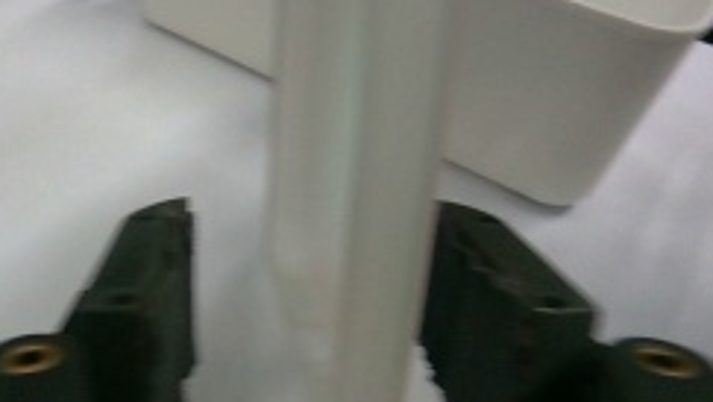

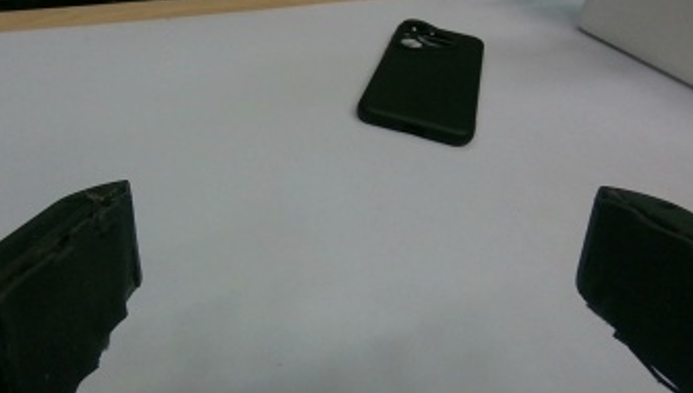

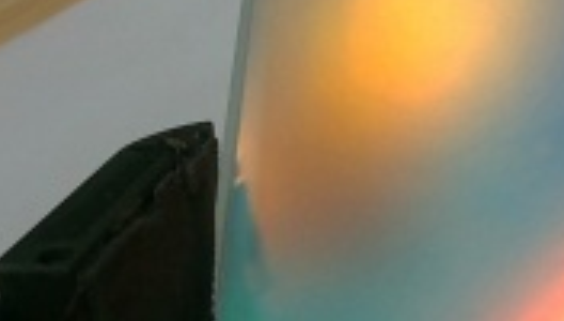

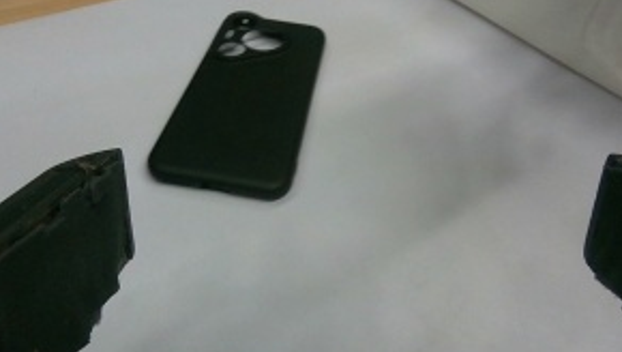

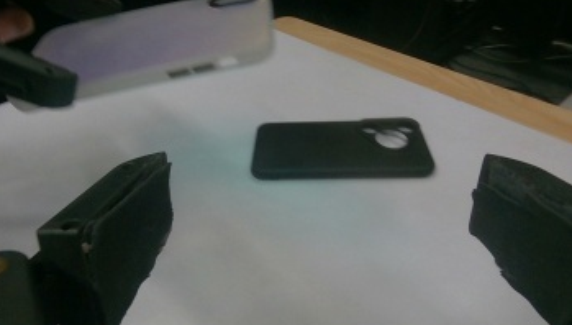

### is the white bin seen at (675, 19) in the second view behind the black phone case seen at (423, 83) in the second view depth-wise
Yes

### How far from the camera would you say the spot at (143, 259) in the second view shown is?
Close to 195 mm.

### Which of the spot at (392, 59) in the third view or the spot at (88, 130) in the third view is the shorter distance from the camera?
That would be the spot at (392, 59) in the third view.

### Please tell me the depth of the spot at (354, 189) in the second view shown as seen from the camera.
Roughly 249 mm.

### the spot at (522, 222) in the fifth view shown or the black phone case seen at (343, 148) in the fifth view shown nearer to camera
The closer one is the spot at (522, 222) in the fifth view shown.

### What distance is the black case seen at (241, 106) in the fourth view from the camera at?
Around 276 mm.

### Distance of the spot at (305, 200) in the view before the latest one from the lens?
245 mm from the camera.

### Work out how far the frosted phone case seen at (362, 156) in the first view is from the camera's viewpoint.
The frosted phone case seen at (362, 156) in the first view sits about 71 mm away.

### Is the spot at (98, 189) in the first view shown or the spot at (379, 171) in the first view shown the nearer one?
That's the spot at (379, 171) in the first view shown.

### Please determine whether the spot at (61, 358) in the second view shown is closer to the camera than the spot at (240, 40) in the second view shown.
Yes

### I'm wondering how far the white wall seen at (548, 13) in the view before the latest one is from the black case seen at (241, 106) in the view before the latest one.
Best guess: 240 mm.

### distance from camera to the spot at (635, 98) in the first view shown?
Around 257 mm.

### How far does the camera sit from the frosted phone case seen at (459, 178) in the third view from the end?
Roughly 90 mm from the viewpoint.

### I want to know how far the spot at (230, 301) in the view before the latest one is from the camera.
206 mm.

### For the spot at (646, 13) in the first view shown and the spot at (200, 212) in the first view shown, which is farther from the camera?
The spot at (646, 13) in the first view shown, it's more distant.

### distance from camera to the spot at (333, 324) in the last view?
The spot at (333, 324) in the last view sits about 223 mm away.

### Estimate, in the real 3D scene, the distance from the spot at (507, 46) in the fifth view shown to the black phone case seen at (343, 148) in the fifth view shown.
It comes to 1924 mm.

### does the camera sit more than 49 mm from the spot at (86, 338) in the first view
Yes

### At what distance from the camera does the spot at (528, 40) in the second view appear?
Somewhere near 436 mm.

